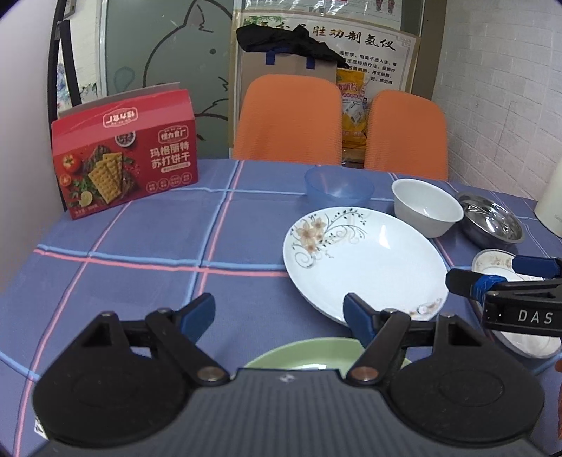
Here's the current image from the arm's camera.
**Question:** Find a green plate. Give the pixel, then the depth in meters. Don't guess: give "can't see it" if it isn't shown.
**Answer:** 306,352, 0.187 m

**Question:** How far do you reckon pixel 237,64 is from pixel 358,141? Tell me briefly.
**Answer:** 0.714 m or so.

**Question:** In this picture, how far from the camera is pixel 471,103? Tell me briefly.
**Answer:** Estimated at 0.850 m.

